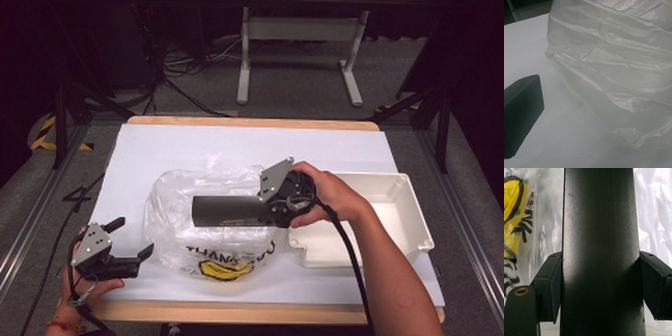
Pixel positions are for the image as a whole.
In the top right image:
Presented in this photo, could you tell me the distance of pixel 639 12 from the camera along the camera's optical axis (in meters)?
0.28

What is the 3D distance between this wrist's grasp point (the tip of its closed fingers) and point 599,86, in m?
0.01

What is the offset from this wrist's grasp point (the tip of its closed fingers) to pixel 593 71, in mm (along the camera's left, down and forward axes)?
(15, -14, 28)

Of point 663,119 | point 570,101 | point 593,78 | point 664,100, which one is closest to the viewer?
point 663,119

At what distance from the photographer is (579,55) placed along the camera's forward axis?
0.14 metres

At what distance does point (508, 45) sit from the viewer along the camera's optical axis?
30.0cm

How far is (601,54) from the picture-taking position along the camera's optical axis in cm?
13.7

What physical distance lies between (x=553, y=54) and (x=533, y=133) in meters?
0.08

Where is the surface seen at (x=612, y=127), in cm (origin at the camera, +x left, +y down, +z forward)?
(-1.9, 3.3, 11.6)

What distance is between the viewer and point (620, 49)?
12.8 centimetres

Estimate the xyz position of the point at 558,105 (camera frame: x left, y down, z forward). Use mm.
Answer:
(32, 24, 176)

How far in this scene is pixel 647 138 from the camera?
4.26 inches

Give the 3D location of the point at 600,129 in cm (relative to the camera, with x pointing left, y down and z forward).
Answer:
(-1.3, 4.4, 14.6)

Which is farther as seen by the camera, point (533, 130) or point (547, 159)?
point (533, 130)

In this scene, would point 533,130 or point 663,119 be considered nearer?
point 663,119

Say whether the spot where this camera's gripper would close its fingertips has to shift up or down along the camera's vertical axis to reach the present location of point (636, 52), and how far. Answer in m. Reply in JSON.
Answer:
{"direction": "up", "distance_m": 0.028}

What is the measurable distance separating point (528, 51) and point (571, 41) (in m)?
0.16

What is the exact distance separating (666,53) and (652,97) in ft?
0.18

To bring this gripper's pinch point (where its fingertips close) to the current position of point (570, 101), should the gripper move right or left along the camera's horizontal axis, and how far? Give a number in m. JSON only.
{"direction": "left", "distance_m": 0.040}

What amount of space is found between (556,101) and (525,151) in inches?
2.38

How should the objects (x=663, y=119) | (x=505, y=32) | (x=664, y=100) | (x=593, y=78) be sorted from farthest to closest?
(x=505, y=32)
(x=664, y=100)
(x=593, y=78)
(x=663, y=119)

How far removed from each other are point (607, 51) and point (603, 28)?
0.78 inches

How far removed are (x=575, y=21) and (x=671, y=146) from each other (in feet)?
0.45

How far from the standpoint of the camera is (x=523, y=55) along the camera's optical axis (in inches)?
10.43

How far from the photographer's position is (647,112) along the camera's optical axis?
0.354 ft

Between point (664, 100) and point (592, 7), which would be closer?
point (592, 7)

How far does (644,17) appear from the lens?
28.7 cm
